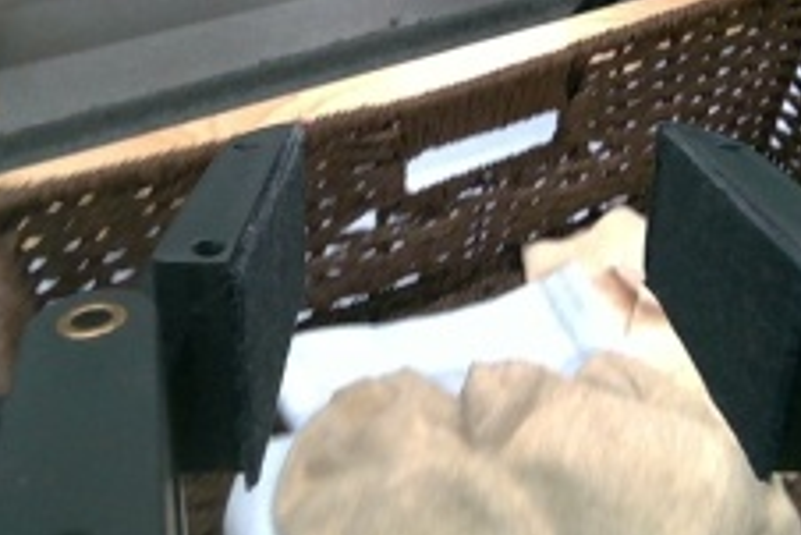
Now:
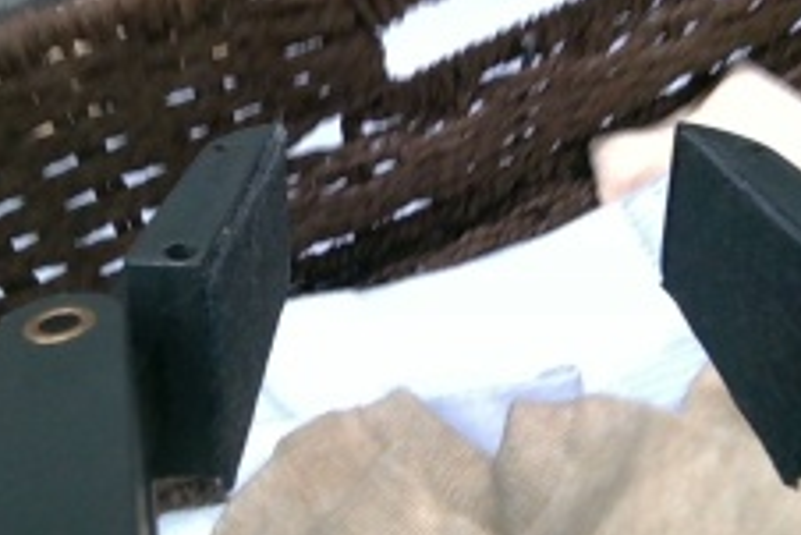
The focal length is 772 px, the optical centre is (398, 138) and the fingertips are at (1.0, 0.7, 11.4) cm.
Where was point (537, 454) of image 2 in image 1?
[485, 386]
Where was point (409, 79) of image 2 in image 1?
[417, 192]
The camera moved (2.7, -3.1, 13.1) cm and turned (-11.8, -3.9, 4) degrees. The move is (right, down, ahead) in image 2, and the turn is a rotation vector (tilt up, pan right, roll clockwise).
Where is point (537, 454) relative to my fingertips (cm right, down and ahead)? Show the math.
Match in image 1: (485, 386)
Lens distortion: small
Corrected for the turn = (485, 386) rotated by (11.8, 3.9, -4) degrees = (545, 213)
Parallax in y = 213 - 454 = -241 px
Pixels from centre = 213 - 138 = 75 px
Depth = (focal length · move down - pixels from centre · move ahead) / parallax = (772 · (-3.1) - 75 · 13.1) / (-241) = (-2393.2 - 982.5) / (-241) = -3375.7 / (-241) = 14.0 cm
Right of the camera = (x - centre x) · depth / focal length = (537 - 398) · 14.0 / 772 = 2.5 cm
Down from the camera = (y - centre y) · depth / focal length = (454 - 138) · 14.0 / 772 = 5.7 cm
From the fingertips = (right, down, depth) - fingertips = (2.5, 5.7, 14.0) - (1.0, 0.7, 11.4) = (1.5, 5.0, 2.6) cm
If I closed now, would that point be between the fingertips? no
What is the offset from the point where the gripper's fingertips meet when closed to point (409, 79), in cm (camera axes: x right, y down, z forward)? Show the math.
Match in image 1: (417, 192)
Lens distortion: small
Corrected for the turn = (417, 192) rotated by (11.8, 3.9, -4) degrees = (468, 29)
Parallax in x = 468 - 409 = 59 px
Pixels from centre = 468 - 398 = 70 px
Depth = (focal length · move right - pixels from centre · move ahead) / parallax = (772 · 2.7 - 70 · 13.1) / 59 = (2084.4 - 917) / 59 = 1167.4 / 59 = 19.8 cm
Right of the camera = (x - centre x) · depth / focal length = (409 - 398) · 19.8 / 772 = 0.3 cm
Down from the camera = (y - centre y) · depth / focal length = (79 - 138) · 19.8 / 772 = -1.5 cm
From the fingertips = (right, down, depth) - fingertips = (0.3, -1.5, 19.8) - (1.0, 0.7, 11.4) = (-0.7, -2.2, 8.4) cm
If I closed now, would that point be between the fingertips? no
